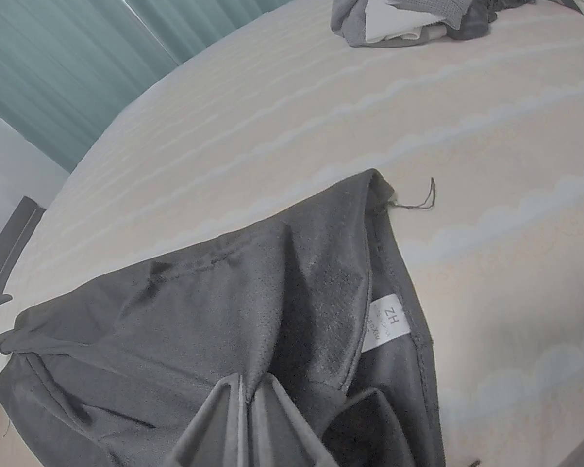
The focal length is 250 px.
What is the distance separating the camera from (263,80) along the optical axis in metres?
0.357

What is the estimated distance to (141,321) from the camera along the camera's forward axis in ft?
0.498

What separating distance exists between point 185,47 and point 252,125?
4.847ft

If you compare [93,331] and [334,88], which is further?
[334,88]

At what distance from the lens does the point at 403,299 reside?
0.117 meters

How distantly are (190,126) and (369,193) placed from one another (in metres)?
0.357

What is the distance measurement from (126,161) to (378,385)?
57.2cm

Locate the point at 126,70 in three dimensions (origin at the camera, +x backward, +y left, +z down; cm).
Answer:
(-125.0, 102.1, -109.9)

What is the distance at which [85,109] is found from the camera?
4.570 ft

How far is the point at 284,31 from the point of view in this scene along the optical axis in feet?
1.668

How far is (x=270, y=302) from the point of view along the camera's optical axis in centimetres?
11.1

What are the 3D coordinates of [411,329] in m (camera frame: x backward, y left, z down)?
(-0.108, -0.056, 0.042)

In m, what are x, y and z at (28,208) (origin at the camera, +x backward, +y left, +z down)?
(-1.435, 2.243, -0.255)

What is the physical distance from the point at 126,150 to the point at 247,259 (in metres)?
0.570

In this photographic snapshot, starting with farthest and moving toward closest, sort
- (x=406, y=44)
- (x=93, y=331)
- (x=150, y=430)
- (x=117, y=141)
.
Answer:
(x=117, y=141) > (x=406, y=44) > (x=93, y=331) > (x=150, y=430)

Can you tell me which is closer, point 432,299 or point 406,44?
point 432,299

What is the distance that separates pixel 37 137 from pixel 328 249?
2739mm

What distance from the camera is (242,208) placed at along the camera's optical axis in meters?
0.203

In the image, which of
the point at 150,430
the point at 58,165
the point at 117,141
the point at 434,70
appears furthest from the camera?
the point at 58,165

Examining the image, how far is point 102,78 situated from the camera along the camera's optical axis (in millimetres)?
1249

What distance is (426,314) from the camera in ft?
0.369

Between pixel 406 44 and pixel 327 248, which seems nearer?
pixel 327 248

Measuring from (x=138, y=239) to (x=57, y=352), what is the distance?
159 mm
